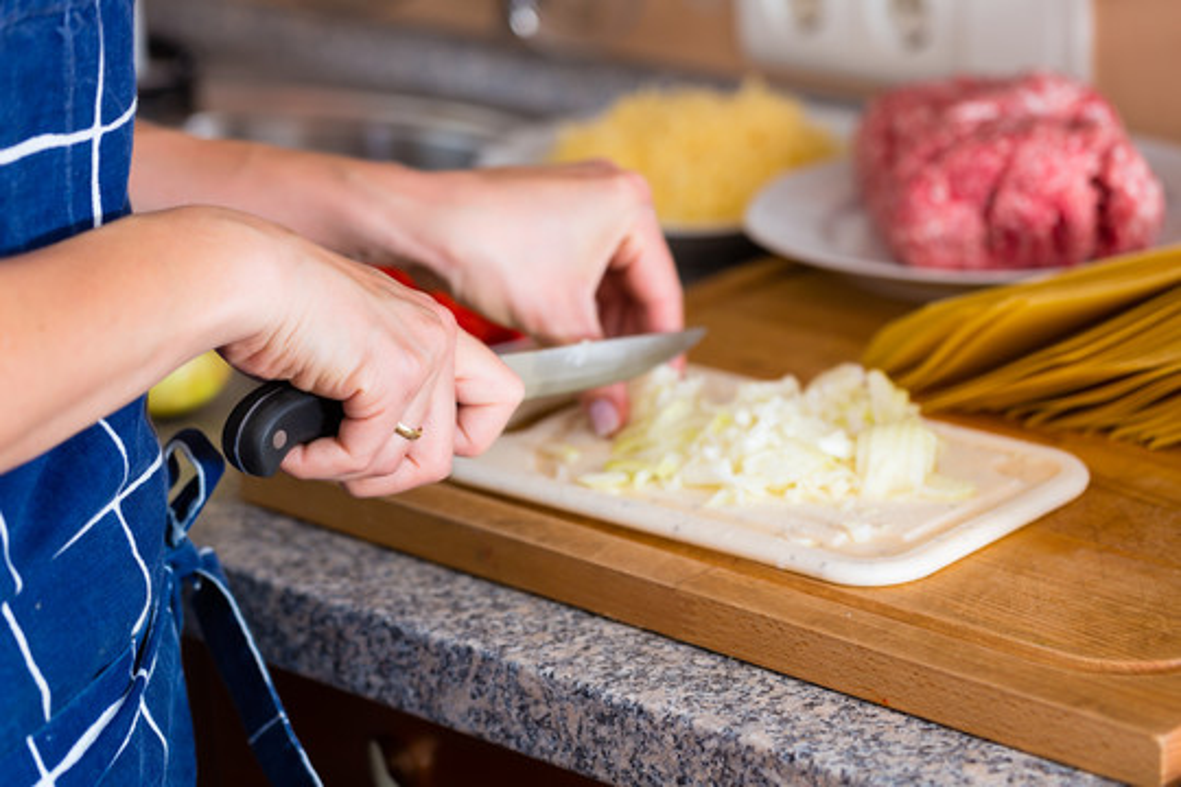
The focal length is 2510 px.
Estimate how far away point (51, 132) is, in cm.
98.3
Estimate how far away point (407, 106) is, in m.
2.039
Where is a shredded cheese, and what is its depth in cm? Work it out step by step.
Pixel: (700, 147)
Edges: (554, 147), (838, 145)
Apparent size = √((838 − 554)² + (147 − 145)²) = 284 px
Real size ≈ 18.1 cm
Distance = focal length × real size / apparent size = 2510 × 18.1 / 284 = 160.0 cm
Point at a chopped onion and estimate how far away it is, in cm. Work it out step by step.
Pixel: (777, 442)
Edges: (615, 438), (934, 442)
Apparent size = √((934 − 615)² + (442 − 438)²) = 319 px
Real size ≈ 15.1 cm
Distance = focal length × real size / apparent size = 2510 × 15.1 / 319 = 118.8 cm
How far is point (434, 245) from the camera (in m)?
1.233
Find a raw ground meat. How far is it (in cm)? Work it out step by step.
Pixel: (1004, 175)
Edges: (854, 156), (1162, 191)
Apparent size = √((1162 − 854)² + (191 − 156)²) = 310 px
Real size ≈ 17.1 cm
Distance = focal length × real size / apparent size = 2510 × 17.1 / 310 = 138.5 cm
